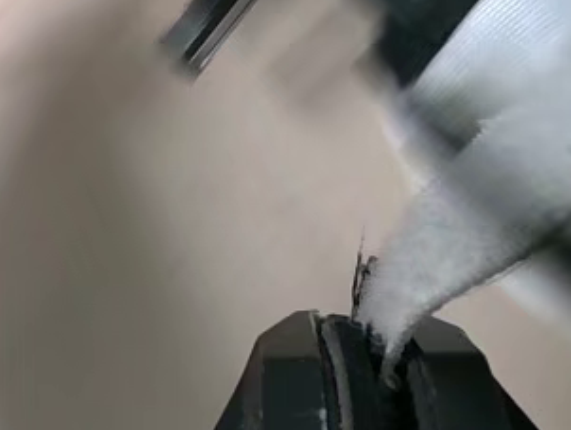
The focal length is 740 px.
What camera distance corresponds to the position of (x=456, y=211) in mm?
76

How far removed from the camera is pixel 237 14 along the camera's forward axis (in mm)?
190

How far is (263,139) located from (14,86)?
143 millimetres

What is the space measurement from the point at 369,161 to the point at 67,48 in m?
0.159

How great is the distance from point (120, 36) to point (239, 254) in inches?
4.64

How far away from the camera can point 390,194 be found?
0.558ft

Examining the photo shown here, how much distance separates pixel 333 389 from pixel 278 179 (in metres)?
0.126

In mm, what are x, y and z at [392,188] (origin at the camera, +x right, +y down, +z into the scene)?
(25, -6, 170)

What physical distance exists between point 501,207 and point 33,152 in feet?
0.736

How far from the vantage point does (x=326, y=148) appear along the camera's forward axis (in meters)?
0.188

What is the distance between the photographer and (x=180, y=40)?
19.0 cm

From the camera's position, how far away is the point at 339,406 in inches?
2.64

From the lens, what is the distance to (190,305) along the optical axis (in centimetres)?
19.0

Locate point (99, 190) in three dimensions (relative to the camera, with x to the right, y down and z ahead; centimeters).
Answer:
(-5.9, -0.7, 23.3)

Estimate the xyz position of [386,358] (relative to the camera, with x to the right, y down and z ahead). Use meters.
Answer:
(0.010, 0.015, 0.074)

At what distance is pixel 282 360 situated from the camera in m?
0.072

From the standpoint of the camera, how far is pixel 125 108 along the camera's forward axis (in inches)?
9.64
